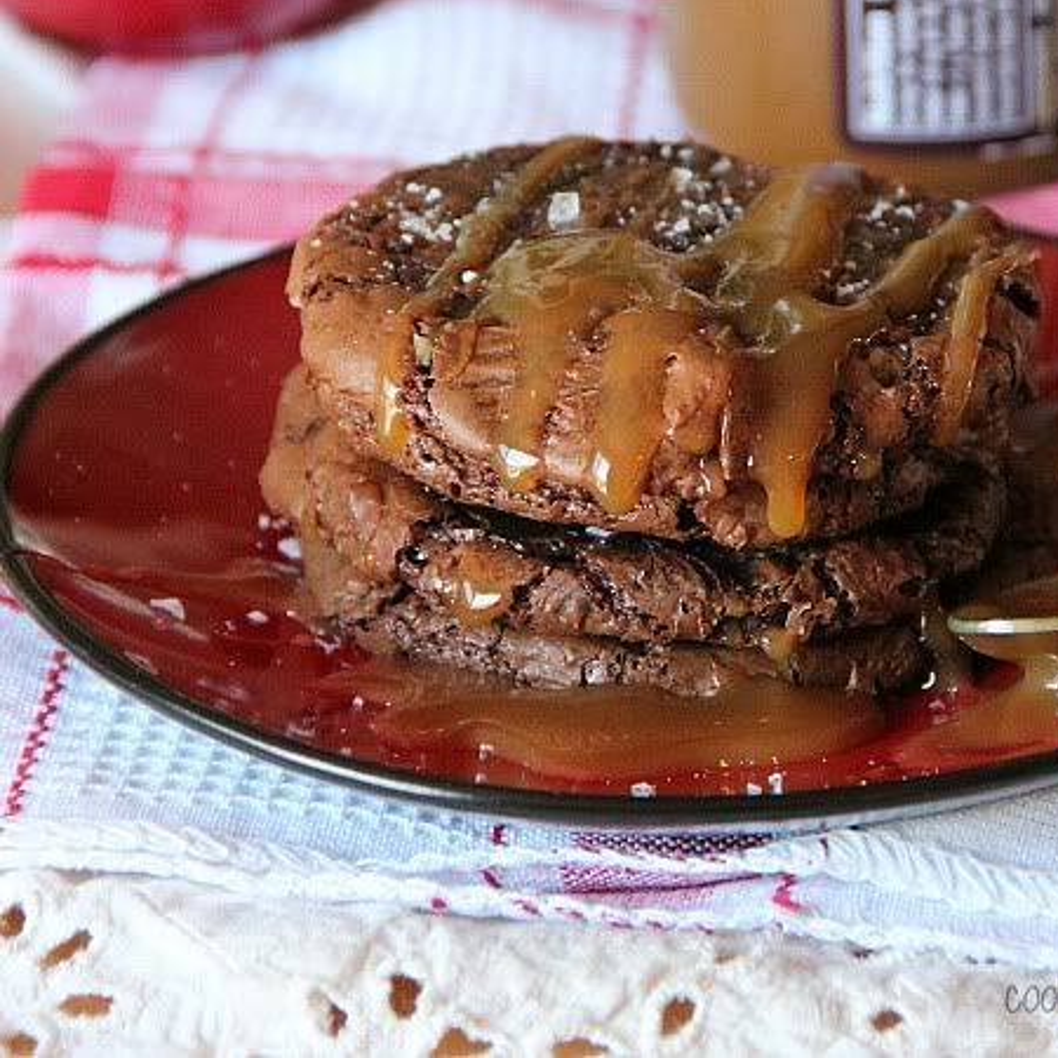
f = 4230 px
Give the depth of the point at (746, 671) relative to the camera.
47.5 cm.
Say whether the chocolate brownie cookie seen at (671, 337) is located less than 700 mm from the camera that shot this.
Yes.
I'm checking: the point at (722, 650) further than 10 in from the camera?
Yes.
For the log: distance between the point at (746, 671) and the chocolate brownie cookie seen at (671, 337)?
4.0 cm.
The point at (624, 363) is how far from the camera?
46.6 cm.
